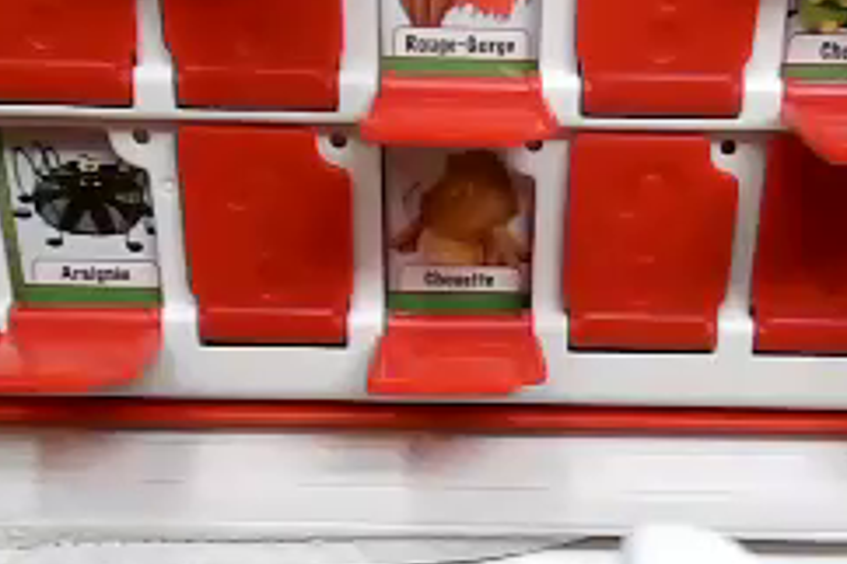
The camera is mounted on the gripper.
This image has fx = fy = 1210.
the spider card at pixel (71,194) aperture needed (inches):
1
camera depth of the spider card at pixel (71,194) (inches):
8
